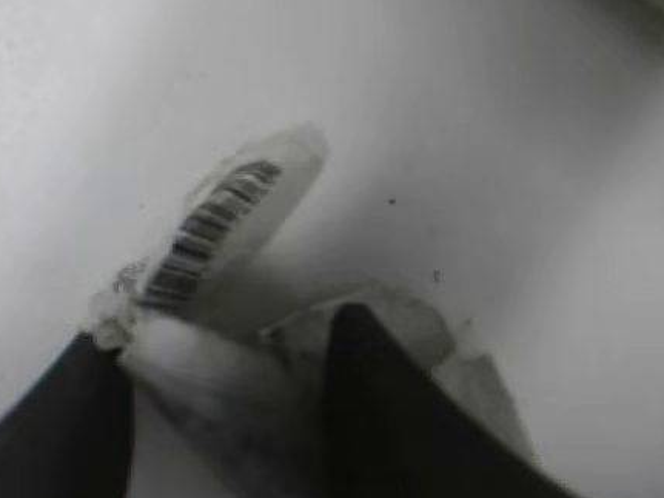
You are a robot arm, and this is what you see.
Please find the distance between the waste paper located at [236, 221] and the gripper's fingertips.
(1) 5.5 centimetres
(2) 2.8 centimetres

2

